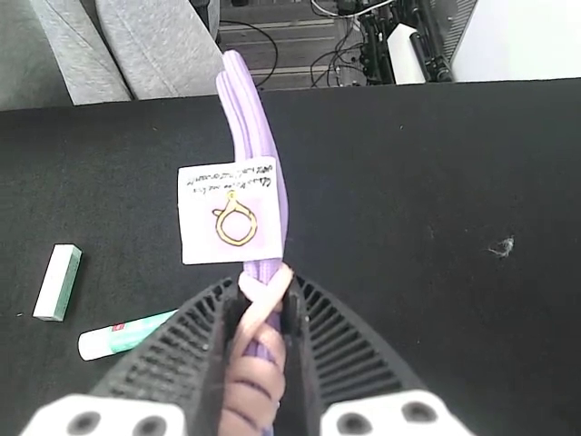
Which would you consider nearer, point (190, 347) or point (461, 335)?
point (190, 347)

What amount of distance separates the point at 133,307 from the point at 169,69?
286 millimetres

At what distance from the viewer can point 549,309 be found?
1.028 ft

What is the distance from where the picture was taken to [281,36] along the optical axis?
4.381ft

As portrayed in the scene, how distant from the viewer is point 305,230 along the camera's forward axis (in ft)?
1.16

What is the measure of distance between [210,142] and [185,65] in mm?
149

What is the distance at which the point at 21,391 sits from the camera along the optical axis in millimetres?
319

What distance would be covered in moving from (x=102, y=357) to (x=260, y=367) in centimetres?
25.7

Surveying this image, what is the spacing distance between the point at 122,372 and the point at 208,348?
20 mm

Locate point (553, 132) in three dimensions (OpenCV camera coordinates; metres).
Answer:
(0.242, -0.072, 0.372)

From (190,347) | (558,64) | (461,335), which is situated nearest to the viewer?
(190,347)

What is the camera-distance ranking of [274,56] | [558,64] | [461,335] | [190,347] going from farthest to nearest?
[274,56] → [558,64] → [461,335] → [190,347]

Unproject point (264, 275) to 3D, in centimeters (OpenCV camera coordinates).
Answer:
(-0.6, 2.0, 13.0)

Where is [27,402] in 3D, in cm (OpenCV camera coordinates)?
(-19.8, 14.7, 31.5)

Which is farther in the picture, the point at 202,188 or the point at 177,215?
the point at 177,215

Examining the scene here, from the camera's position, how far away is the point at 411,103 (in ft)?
1.30

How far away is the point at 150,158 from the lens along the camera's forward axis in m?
0.39

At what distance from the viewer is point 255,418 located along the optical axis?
0.11 meters

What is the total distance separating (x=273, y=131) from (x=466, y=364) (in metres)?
0.26

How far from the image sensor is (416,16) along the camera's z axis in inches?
27.74

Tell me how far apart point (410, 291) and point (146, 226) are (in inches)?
9.11

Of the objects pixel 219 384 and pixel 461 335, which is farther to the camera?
pixel 461 335

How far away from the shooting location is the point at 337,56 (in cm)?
128.3
